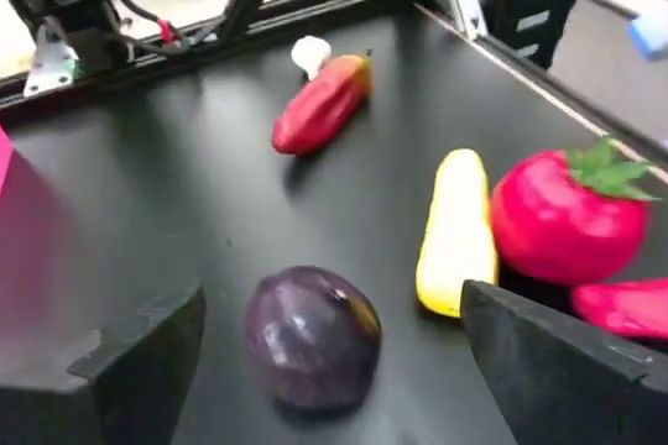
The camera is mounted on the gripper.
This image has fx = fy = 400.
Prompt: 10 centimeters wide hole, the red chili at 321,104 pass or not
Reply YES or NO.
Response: YES.

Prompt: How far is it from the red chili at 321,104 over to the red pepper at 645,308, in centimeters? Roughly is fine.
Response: 24

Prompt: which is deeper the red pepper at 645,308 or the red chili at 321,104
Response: red chili

